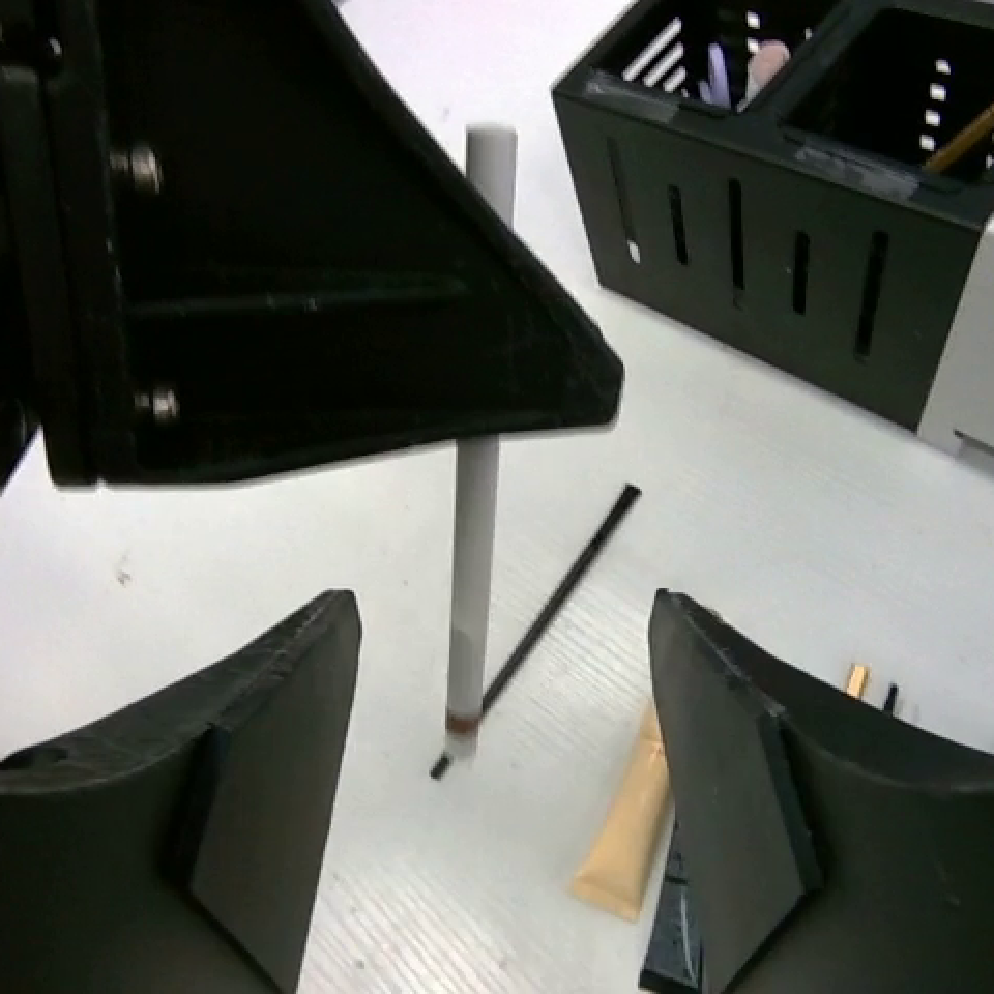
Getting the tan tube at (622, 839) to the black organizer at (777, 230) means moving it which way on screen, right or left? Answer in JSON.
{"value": "right"}

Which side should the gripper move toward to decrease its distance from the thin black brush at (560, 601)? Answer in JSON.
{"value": "right"}

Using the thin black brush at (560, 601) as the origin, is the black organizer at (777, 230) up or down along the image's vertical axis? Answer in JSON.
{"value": "up"}

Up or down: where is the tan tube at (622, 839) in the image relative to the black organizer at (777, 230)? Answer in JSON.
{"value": "down"}

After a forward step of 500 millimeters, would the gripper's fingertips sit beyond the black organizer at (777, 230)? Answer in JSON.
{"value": true}

